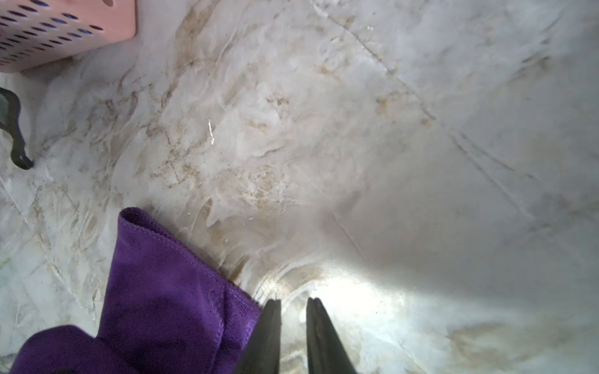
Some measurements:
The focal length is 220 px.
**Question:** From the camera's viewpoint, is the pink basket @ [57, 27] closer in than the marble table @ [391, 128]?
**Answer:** nope

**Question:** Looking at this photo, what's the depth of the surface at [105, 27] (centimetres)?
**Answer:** 16.1 centimetres

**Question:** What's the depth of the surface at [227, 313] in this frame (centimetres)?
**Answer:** 16.3 centimetres

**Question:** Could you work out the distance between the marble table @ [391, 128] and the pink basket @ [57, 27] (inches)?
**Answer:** 10.1 inches

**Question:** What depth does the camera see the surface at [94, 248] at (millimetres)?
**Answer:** 226 millimetres

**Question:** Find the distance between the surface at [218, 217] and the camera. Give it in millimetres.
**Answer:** 163 millimetres

